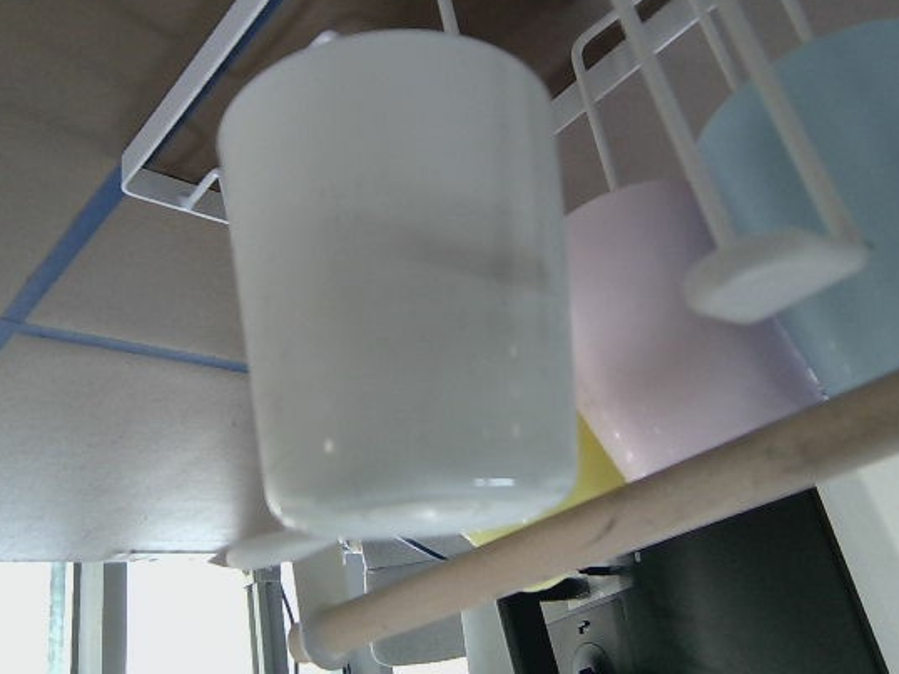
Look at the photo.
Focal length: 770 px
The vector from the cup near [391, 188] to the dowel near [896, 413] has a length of 0.090 m.
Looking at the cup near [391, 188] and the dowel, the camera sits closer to the dowel.
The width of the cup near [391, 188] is 0.065 m.
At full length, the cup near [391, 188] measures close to 0.095 m.
